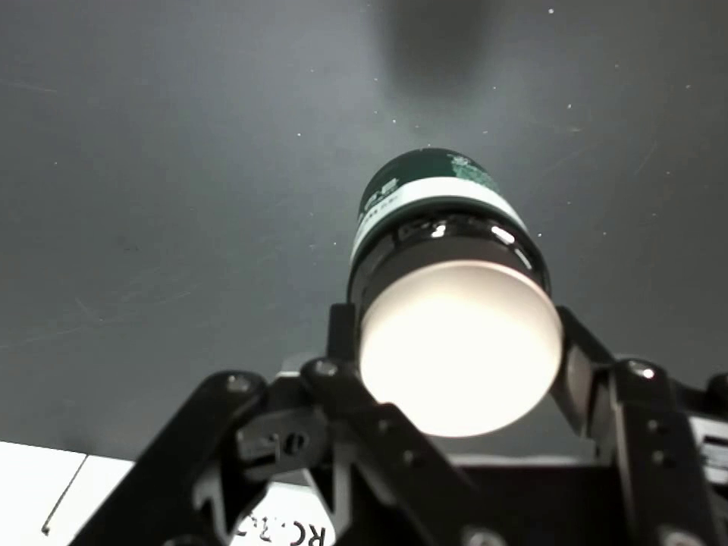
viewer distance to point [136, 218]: 428 millimeters
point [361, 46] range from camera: 354 millimeters
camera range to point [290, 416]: 114 millimeters
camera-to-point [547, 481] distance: 92 millimeters
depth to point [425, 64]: 358 millimeters
